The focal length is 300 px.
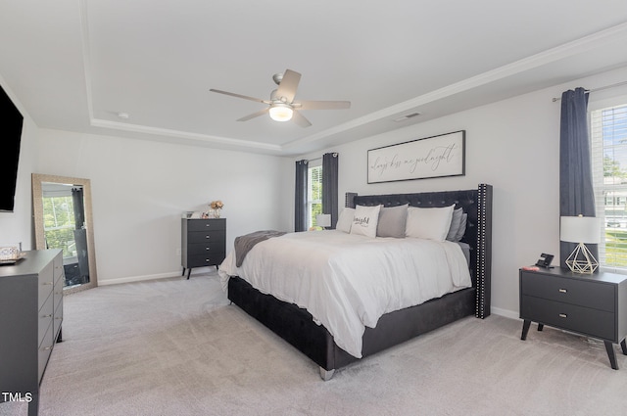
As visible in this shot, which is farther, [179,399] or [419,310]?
[419,310]

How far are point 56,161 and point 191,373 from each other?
4173mm

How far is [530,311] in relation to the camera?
2.68 meters

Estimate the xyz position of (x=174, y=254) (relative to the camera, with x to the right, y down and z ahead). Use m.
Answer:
(-2.52, 0.84, 5.44)

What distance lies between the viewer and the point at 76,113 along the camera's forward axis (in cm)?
370

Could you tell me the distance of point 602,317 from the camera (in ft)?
7.55

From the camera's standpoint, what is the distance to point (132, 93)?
337 centimetres

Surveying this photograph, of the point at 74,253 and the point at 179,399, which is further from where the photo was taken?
the point at 74,253

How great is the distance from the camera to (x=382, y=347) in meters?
2.40

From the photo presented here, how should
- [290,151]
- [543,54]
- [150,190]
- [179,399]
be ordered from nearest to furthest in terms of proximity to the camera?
[179,399]
[543,54]
[150,190]
[290,151]

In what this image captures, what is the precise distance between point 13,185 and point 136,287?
7.64ft

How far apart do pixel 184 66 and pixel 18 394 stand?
261cm

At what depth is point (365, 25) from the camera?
7.16 ft

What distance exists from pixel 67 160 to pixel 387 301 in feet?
16.6

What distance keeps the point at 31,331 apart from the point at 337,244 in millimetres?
2113

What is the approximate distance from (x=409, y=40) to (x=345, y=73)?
0.71 meters

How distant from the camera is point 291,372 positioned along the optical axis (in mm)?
2195

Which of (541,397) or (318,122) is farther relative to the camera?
(318,122)

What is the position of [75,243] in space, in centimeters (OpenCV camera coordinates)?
(-349, 52, 441)

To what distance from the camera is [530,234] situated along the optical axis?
3168mm

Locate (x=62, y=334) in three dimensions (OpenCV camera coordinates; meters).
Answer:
(-2.35, 1.18, 2.80)

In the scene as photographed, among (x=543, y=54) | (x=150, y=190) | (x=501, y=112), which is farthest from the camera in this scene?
(x=150, y=190)

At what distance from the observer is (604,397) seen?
1894 mm
